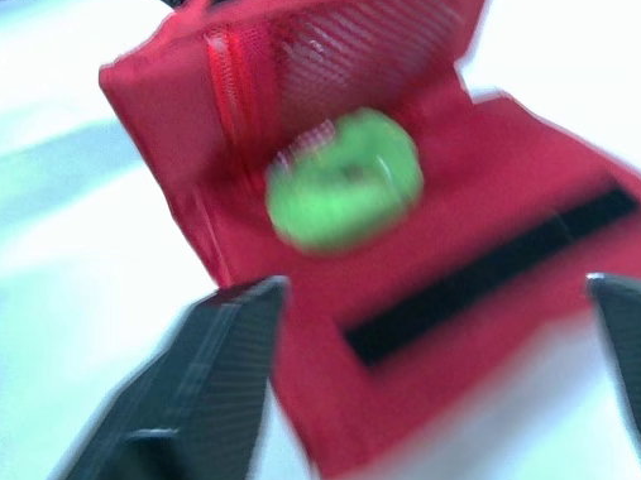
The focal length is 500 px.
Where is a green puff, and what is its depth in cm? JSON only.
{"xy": [348, 190], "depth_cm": 19.7}
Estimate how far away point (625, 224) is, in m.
0.181
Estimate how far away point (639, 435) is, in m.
0.085
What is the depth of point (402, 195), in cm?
20.0
